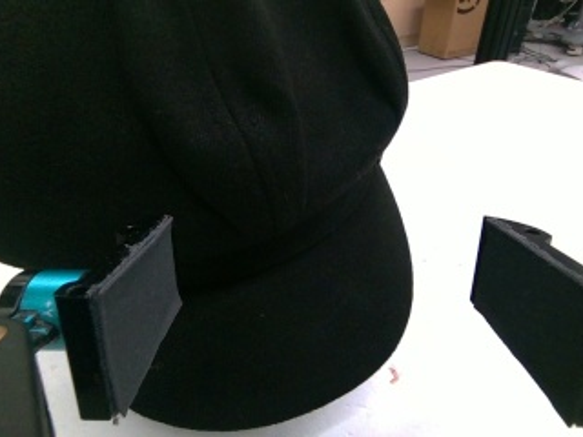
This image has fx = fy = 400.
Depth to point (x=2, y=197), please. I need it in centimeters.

11.2 cm

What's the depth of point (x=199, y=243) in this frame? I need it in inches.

4.8 in

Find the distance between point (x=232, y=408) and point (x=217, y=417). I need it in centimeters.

0.7 cm

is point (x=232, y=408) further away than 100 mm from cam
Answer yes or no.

Yes

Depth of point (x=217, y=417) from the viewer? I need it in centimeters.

15.1 cm

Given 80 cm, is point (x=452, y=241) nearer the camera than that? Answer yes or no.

Yes

